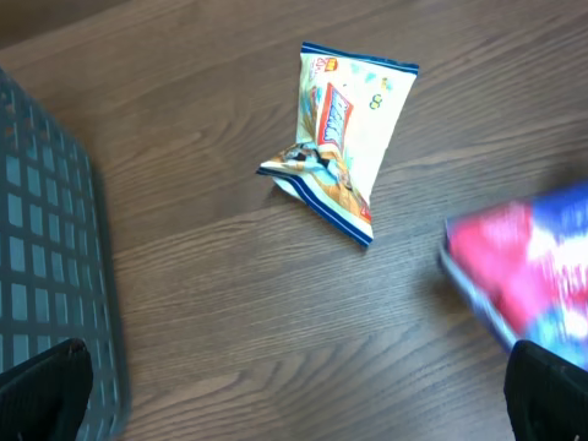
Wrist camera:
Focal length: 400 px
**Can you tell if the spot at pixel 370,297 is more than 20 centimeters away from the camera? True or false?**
True

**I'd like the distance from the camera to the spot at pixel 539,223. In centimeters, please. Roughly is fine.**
28 centimeters

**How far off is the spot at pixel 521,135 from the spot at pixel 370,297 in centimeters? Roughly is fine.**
24 centimeters

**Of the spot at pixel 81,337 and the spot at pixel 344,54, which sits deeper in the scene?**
The spot at pixel 344,54

